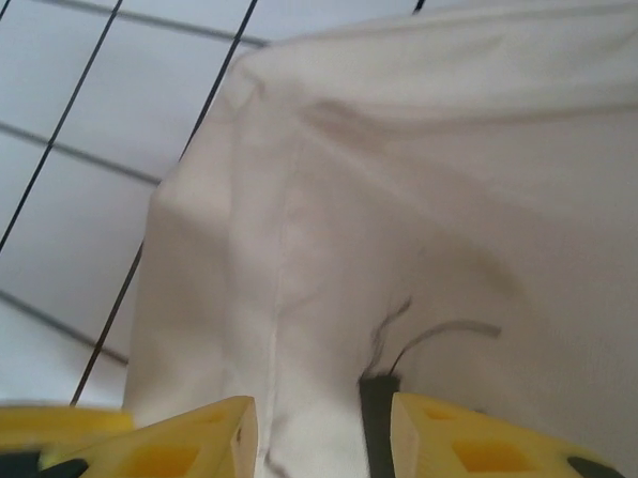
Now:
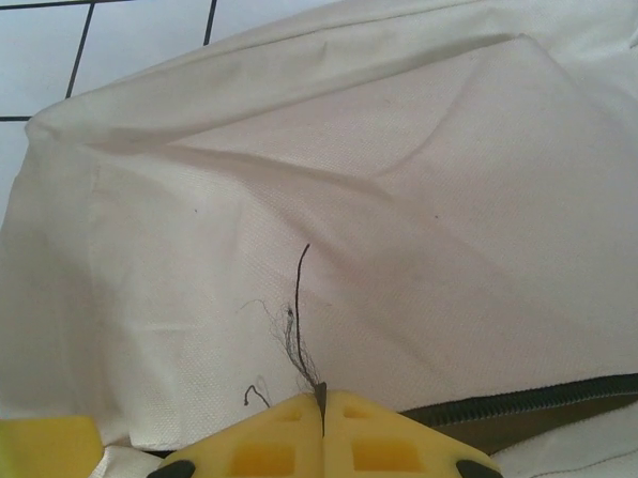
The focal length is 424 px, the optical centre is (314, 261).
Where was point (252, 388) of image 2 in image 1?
hidden
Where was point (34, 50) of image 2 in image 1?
out of view
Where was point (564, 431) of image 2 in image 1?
out of view
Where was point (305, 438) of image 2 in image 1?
on the gripper
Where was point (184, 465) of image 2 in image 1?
on the gripper
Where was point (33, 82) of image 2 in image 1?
out of view
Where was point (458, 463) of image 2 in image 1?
on the gripper
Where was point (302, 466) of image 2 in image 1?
on the gripper
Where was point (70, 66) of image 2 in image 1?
out of view
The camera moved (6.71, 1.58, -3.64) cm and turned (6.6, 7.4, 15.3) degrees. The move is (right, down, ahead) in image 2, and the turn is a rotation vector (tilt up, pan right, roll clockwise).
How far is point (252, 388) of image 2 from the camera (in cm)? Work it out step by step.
Match in image 1: hidden, so can't triangulate
Estimated depth ≈ 17.1 cm
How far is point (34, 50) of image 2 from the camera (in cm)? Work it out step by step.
Match in image 1: out of view, so can't triangulate
Estimated depth ≈ 31.7 cm
